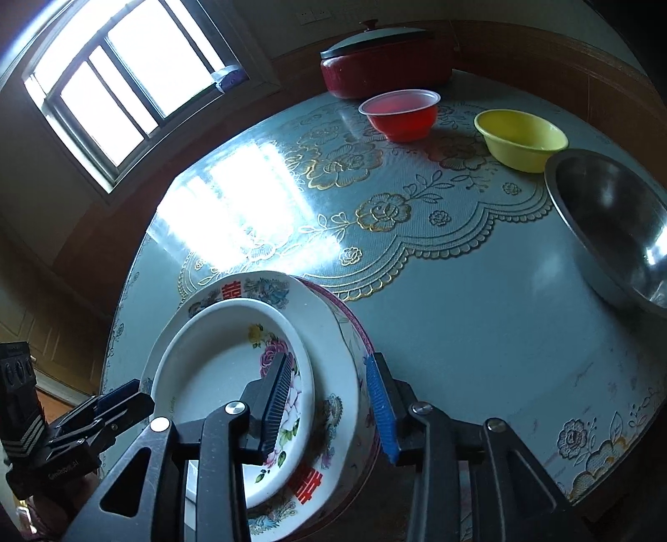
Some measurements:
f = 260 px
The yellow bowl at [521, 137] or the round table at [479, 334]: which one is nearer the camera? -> round table
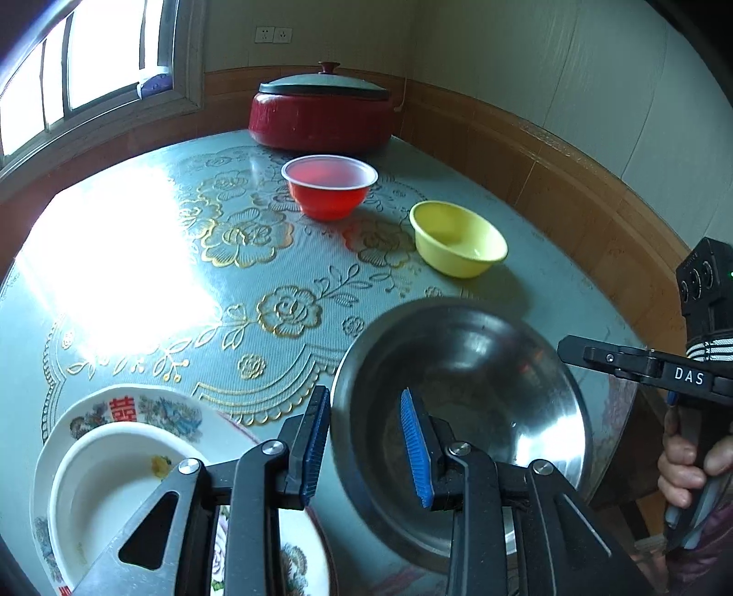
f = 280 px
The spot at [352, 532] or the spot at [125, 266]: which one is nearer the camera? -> spot at [352, 532]
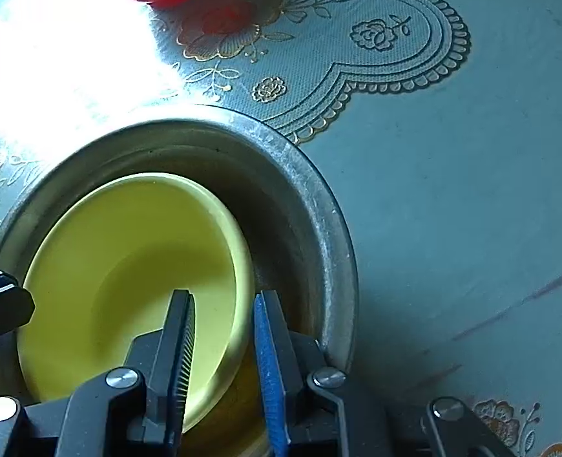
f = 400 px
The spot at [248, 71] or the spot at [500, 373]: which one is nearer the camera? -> spot at [500, 373]
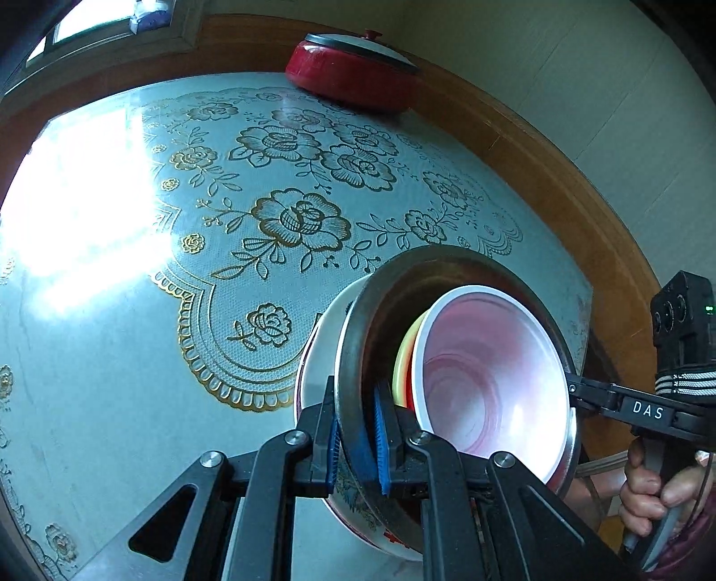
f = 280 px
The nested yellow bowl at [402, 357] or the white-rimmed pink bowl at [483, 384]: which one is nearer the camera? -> nested yellow bowl
